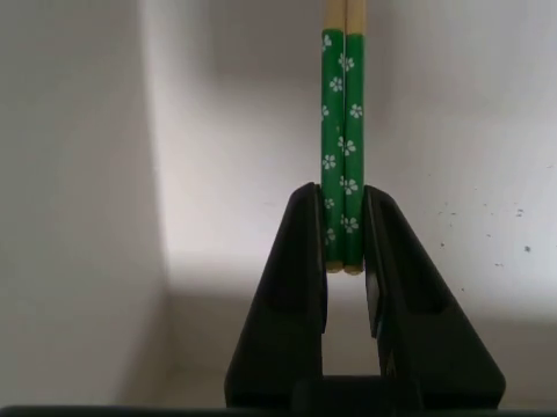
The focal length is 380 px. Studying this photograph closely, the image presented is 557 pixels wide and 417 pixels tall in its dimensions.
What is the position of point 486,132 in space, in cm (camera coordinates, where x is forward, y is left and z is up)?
(19.4, -11.1, 4.1)

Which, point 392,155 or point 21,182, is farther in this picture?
point 392,155

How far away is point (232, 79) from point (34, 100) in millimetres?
94

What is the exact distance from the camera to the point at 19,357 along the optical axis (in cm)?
14.4

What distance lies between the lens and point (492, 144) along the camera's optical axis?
0.195 metres

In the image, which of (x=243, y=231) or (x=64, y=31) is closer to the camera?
(x=64, y=31)

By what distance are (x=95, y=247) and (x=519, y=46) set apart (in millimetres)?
223

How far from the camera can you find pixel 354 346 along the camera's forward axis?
0.227 meters

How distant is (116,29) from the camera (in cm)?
17.8

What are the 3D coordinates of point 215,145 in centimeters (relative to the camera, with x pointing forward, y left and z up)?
(21.9, 3.5, 3.6)

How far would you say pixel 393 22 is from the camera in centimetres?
18.2

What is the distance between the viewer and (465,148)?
0.653 feet

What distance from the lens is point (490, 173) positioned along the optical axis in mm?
202

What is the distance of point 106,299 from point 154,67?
11.9 cm

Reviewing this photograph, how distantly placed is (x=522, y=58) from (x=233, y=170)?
0.162m

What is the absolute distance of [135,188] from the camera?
20.5 cm
